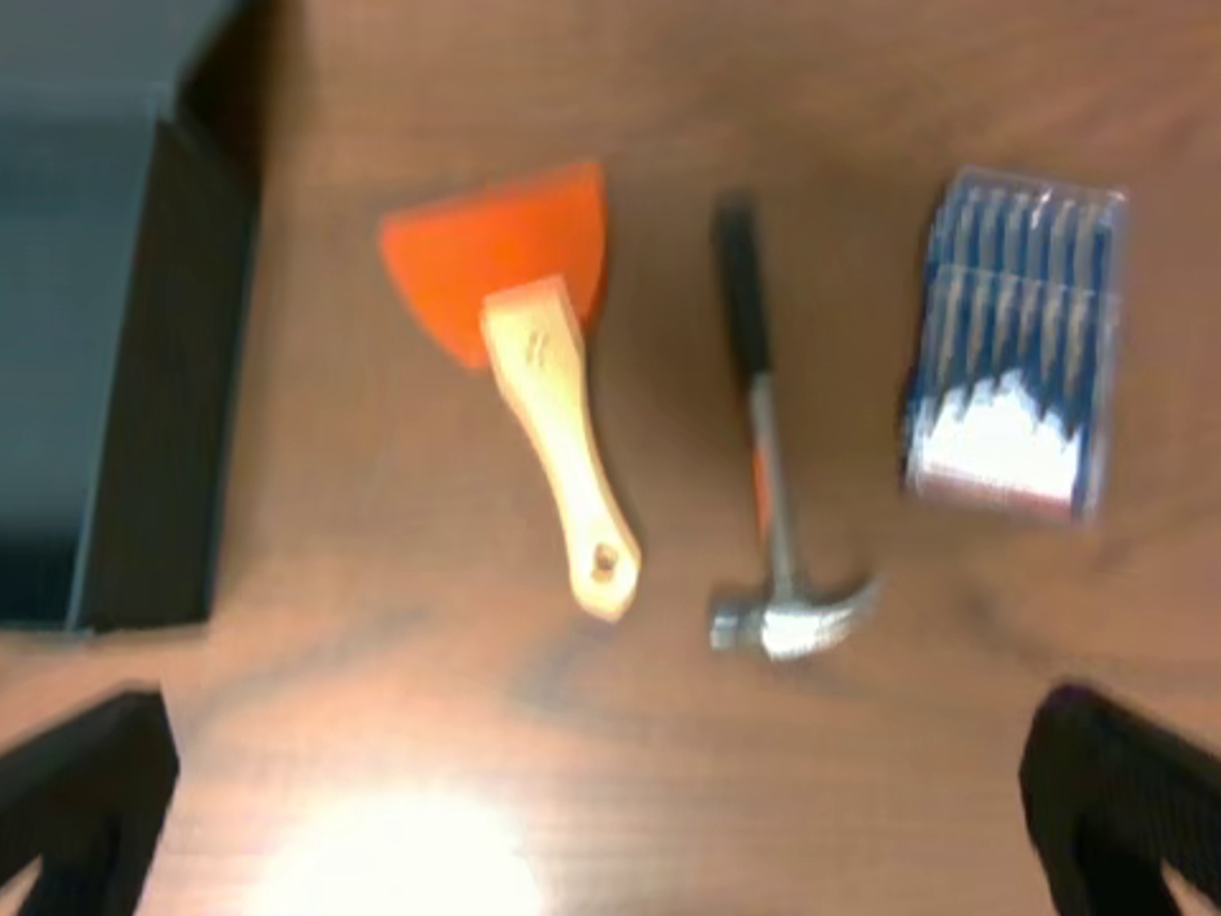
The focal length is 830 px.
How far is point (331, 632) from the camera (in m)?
0.322
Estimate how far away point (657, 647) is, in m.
0.317
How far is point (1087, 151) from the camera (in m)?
0.353
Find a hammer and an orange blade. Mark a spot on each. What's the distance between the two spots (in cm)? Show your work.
Hammer: at (789, 622), depth ≈ 31.6 cm
Orange blade: at (497, 240), depth ≈ 34.2 cm
Gap in the image plane ≈ 19.0 cm
Depth gap = 34.2 − 31.6 = 2.6 cm
Straight-line distance = √(gap in the image plane² + depth gap²) = √(19.0² + 2.6²) = 19.2 cm
